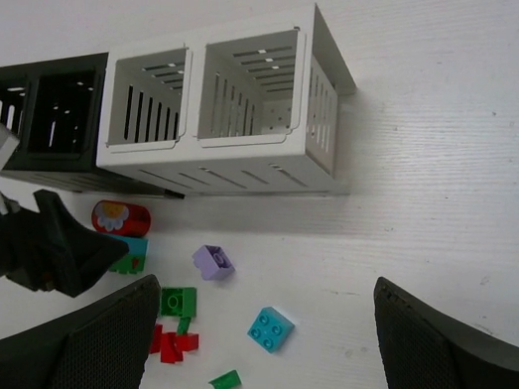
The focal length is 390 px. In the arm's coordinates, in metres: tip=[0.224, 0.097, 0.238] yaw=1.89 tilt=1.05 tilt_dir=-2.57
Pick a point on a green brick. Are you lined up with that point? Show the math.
Green brick: pixel (177, 300)
Going straight down, the gripper lands at: (375, 285)
Gap right in the image ≈ -0.208 m
Gap up in the image ≈ -0.018 m
Image right, in the arm's axes = (cos(yaw), sin(yaw)) = (cos(1.89), sin(1.89)) = (-0.314, 0.949)
Image up, in the arm's axes = (-sin(yaw), cos(yaw)) = (-0.949, -0.314)
Move = gap right × image right + gap up × image up = -0.208 × (-0.314, 0.949) + (-0.018) × (-0.949, -0.314) = (0.082, -0.192) m
New position = tip + move = (0.224, 0.097) + (0.082, -0.192) = (0.306, -0.095) m
Distance to move = √(0.082² + (-0.192)²) = 0.209 m
Lined up (within 0.02 m)? 0.209 ≥ 0.02, so no
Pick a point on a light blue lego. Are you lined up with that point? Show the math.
Light blue lego: pixel (272, 328)
Going straight down, the gripper lands at: (375, 285)
Gap right in the image ≈ -0.095 m
Gap up in the image ≈ -0.041 m
Image right, in the arm's axes = (cos(yaw), sin(yaw)) = (cos(1.89), sin(1.89)) = (-0.314, 0.949)
Image up, in the arm's axes = (-sin(yaw), cos(yaw)) = (-0.949, -0.314)
Move = gap right × image right + gap up × image up = -0.095 × (-0.314, 0.949) + (-0.041) × (-0.949, -0.314) = (0.069, -0.077) m
New position = tip + move = (0.224, 0.097) + (0.069, -0.077) = (0.293, 0.020) m
Distance to move = √(0.069² + (-0.077)²) = 0.103 m
Lined up (within 0.02 m)? 0.103 ≥ 0.02, so no
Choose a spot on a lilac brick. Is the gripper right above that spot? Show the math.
Lilac brick: pixel (212, 262)
Going straight down, the gripper lands at: (375, 285)
Gap right in the image ≈ -0.156 m
Gap up in the image ≈ 0.022 m
Image right, in the arm's axes = (cos(yaw), sin(yaw)) = (cos(1.89), sin(1.89)) = (-0.314, 0.949)
Image up, in the arm's axes = (-sin(yaw), cos(yaw)) = (-0.949, -0.314)
Move = gap right × image right + gap up × image up = -0.156 × (-0.314, 0.949) + 0.022 × (-0.949, -0.314) = (0.028, -0.155) m
New position = tip + move = (0.224, 0.097) + (0.028, -0.155) = (0.252, -0.058) m
Distance to move = √(0.028² + (-0.155)²) = 0.158 m
Lined up (within 0.02 m)? 0.158 ≥ 0.02, so no
